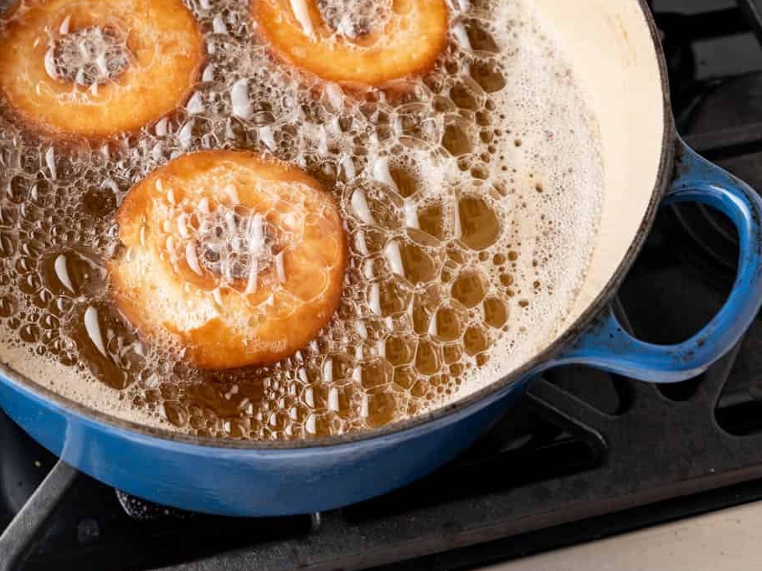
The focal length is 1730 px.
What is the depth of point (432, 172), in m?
0.682
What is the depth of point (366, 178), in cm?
67.7
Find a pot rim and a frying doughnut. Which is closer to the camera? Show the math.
Pot rim: pixel (235, 444), depth ~ 53.0 cm
Frying doughnut: pixel (228, 257), depth ~ 62.9 cm
Compare the depths: 53.0 < 62.9
Closer: pot rim
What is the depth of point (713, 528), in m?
0.644
